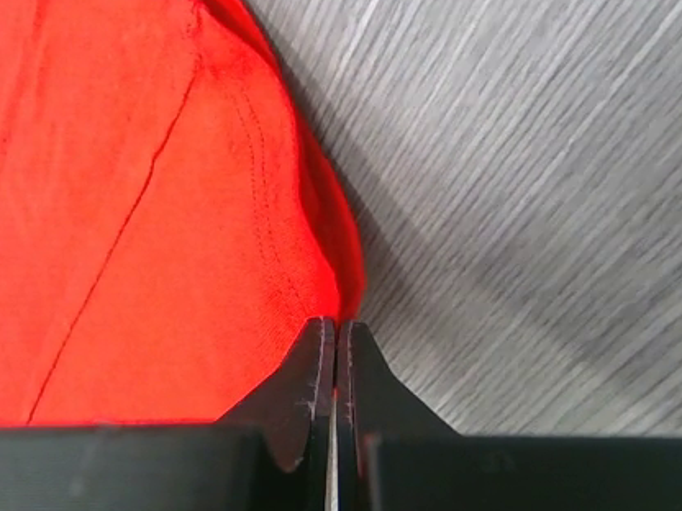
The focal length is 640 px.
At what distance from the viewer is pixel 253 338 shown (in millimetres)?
212

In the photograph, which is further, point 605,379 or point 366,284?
point 366,284

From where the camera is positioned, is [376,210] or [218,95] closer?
[376,210]

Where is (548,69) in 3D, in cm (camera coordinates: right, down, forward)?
(4.5, -4.0, 13.8)

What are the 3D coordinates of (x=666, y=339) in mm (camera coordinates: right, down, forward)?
(67, 17, 130)

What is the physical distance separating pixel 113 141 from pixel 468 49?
15.5 cm

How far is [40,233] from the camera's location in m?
0.311

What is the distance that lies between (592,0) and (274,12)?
97 millimetres

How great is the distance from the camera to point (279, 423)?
87 mm

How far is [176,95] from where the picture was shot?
0.728 ft

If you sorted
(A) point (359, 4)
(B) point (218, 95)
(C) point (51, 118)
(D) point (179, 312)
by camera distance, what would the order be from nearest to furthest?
(A) point (359, 4) < (B) point (218, 95) < (D) point (179, 312) < (C) point (51, 118)

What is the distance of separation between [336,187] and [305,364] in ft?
0.262

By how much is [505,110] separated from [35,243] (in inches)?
10.10

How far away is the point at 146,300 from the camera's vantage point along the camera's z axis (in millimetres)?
252

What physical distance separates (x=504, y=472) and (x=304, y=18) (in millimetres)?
172

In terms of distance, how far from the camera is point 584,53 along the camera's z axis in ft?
0.435

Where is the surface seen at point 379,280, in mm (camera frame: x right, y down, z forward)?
(11, 7, 180)

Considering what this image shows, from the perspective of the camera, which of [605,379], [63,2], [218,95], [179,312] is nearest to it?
[605,379]

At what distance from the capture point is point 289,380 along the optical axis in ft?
0.343

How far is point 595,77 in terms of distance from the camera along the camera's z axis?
0.432ft

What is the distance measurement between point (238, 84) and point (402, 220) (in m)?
0.071

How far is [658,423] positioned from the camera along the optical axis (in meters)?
0.133

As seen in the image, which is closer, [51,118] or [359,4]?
[359,4]
